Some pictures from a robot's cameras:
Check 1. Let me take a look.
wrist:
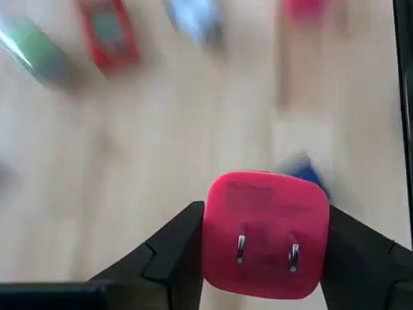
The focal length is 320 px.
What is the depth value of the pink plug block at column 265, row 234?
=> 8.6 cm
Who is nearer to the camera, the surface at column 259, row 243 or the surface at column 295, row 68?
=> the surface at column 259, row 243
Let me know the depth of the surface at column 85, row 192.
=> 23.3 cm
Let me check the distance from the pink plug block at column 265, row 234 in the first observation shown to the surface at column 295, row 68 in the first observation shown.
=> 19.4 cm
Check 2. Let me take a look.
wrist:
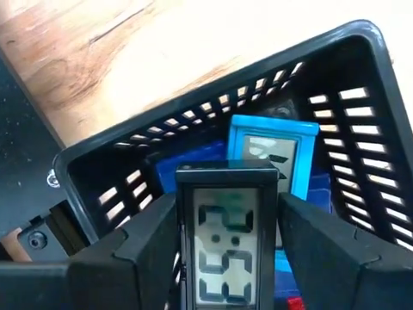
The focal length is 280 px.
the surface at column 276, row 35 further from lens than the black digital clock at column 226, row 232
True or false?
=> true
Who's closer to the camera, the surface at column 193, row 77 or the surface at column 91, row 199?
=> the surface at column 91, row 199
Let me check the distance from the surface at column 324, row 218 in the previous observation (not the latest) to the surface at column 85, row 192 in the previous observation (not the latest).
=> 19.0 cm
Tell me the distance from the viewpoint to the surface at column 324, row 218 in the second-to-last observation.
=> 8.4 cm
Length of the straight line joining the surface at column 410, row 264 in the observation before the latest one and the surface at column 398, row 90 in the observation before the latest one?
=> 21.9 cm
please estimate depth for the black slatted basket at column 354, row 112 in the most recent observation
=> 10.3 cm
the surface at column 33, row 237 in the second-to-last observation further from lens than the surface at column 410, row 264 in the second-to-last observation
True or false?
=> true
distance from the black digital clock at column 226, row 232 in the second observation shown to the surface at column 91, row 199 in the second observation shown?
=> 5.1 cm
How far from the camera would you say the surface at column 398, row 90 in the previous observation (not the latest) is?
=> 23.8 cm
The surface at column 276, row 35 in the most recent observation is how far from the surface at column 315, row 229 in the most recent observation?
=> 10.0 cm
